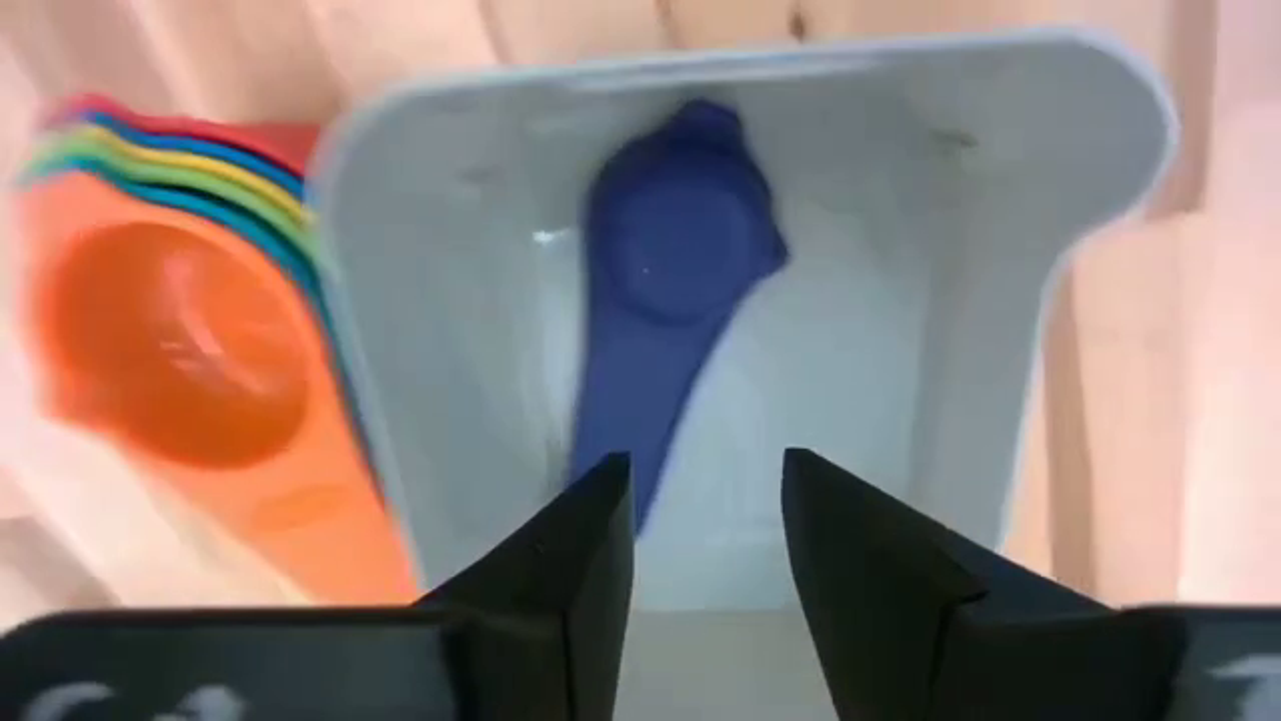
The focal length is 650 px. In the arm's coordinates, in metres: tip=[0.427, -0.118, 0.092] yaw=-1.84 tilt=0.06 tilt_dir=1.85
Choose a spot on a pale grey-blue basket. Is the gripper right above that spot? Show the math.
Pale grey-blue basket: pixel (961, 239)
Going straight down, the gripper lands at: (696, 327)
Offset right in the picture ≈ 0.075 m
Offset up in the picture ≈ 0.024 m
Picture right, in the arm's axes = (cos(yaw), sin(yaw)) = (cos(-1.84), sin(-1.84)) = (-0.266, -0.964)
Picture up, in the arm's axes = (-sin(yaw), cos(yaw)) = (0.964, -0.266)
Move = offset right × picture right + offset up × picture up = 0.075 × (-0.266, -0.964) + 0.024 × (0.964, -0.266) = (0.003, -0.079) m
New position = tip + move = (0.427, -0.118) + (0.003, -0.079) = (0.430, -0.197) m
Length of the move = √(0.003² + (-0.079)²) = 0.079 m
Lined up (within 0.02 m)? 0.079 ≥ 0.02, so no
